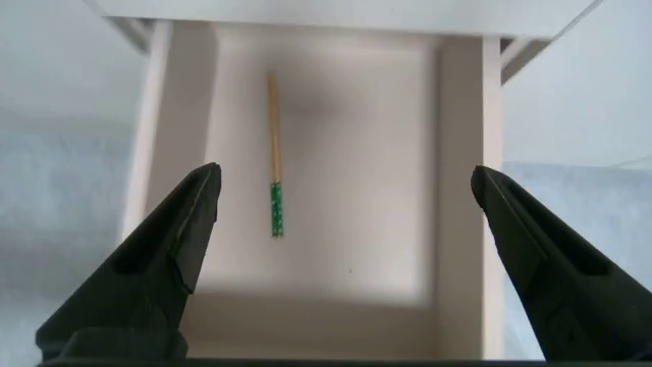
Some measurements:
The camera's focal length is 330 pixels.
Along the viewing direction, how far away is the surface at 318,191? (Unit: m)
0.455 metres.

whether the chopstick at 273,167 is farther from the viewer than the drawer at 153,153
Yes.

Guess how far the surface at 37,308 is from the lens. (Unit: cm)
80.2 centimetres.

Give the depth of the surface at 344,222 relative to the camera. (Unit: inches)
17.7 inches.

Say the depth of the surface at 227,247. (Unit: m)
0.449 metres.

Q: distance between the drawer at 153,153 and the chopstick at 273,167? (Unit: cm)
16.4 centimetres.

